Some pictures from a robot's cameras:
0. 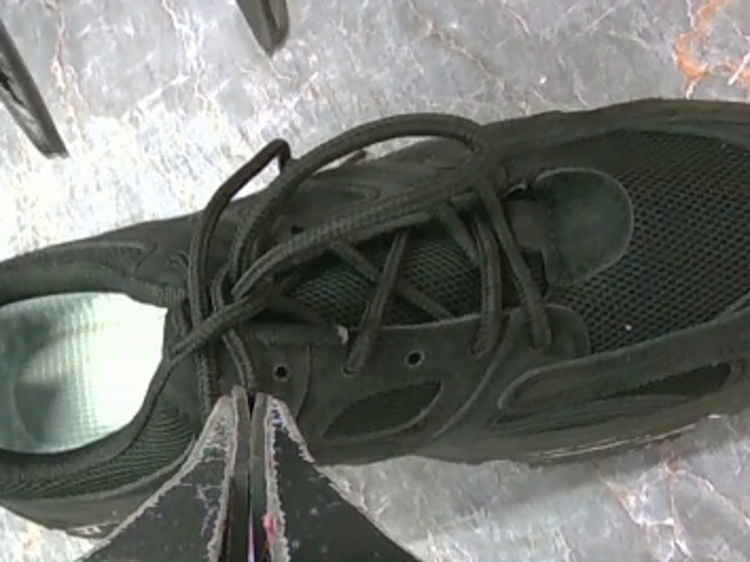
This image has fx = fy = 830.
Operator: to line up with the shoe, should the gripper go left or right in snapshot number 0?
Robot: right
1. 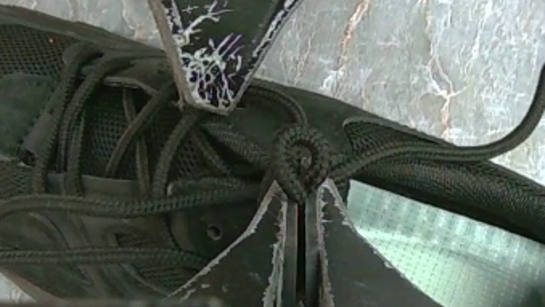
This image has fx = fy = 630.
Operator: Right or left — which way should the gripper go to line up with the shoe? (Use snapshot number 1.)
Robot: left
